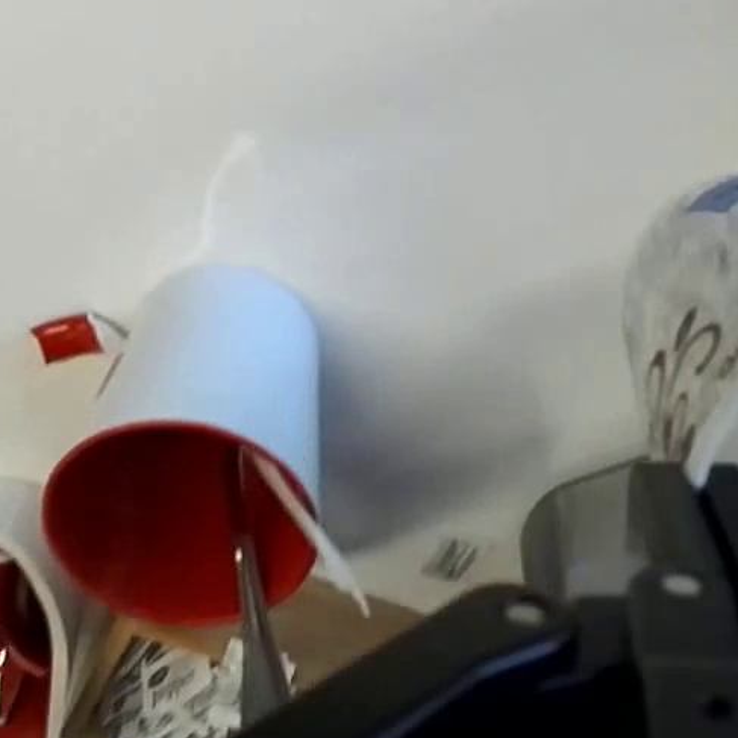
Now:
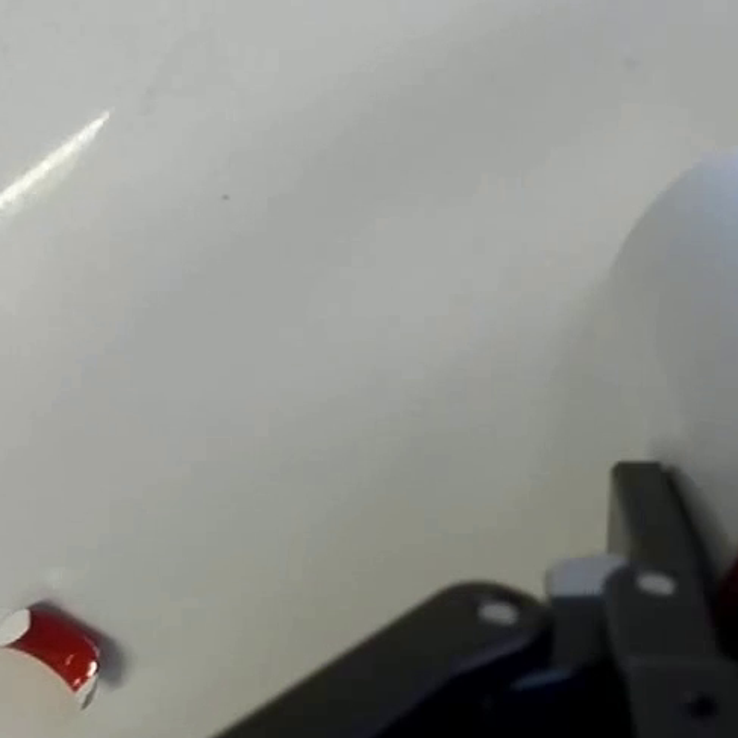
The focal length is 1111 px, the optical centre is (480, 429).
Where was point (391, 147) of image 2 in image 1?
[434, 35]
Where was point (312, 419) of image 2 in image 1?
[319, 218]
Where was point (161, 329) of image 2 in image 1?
[231, 121]
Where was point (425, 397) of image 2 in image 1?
[404, 224]
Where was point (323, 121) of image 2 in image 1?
[393, 3]
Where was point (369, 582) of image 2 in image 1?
[322, 357]
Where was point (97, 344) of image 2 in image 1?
[181, 119]
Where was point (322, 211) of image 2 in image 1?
[373, 66]
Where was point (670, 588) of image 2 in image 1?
on the gripper
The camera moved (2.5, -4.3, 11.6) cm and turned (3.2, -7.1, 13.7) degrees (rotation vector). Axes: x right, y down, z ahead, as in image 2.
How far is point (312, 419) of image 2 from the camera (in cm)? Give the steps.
Match in image 1: (319, 218)
Lens distortion: small
With the camera's turn undone = (319, 218) rotated by (-3.2, 7.1, -13.7) degrees = (420, 310)
Shift in y = 310 - 419 = -109 px
Pixels from centre = 310 - 429 = -119 px
Depth = (focal length * move down - pixels from centre * move ahead) / shift = (1111 * (-4.3) - (-119) * 11.6) / (-109) = (-4777.3 - (-1380.4)) / (-109) = -3396.9 / (-109) = 31.2 cm
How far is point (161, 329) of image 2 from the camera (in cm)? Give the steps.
Match in image 1: (231, 121)
Lens distortion: small
With the camera's turn undone = (231, 121) rotated by (-3.2, 7.1, -13.7) degrees = (317, 242)
Shift in x = 317 - 161 = 156 px
Pixels from centre = 317 - 480 = -163 px
Depth = (focal length * move right - pixels from centre * move ahead) / shift = (1111 * 2.5 - (-163) * 11.6) / 156 = (2777.5 - (-1890.8)) / 156 = 4668.3 / 156 = 29.9 cm
